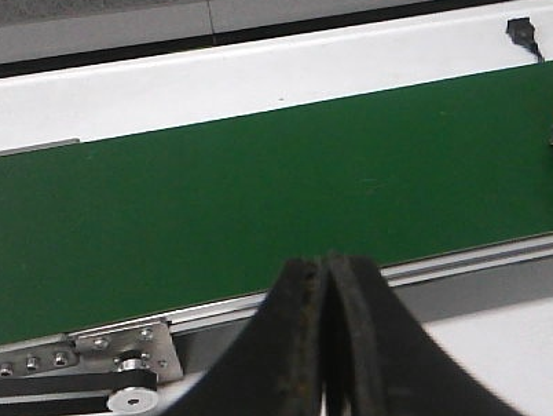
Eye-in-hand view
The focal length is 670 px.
For the spot at pixel (x=395, y=413) and the spot at pixel (x=527, y=273), which is farther from the camera? Answer: the spot at pixel (x=527, y=273)
Which is nearest the camera out of the spot at pixel (x=524, y=75) and the spot at pixel (x=234, y=270)? Answer: the spot at pixel (x=234, y=270)
Work out how far the spot at pixel (x=398, y=47) is from the camera's viewpoint. Answer in m. Answer: 0.617 metres
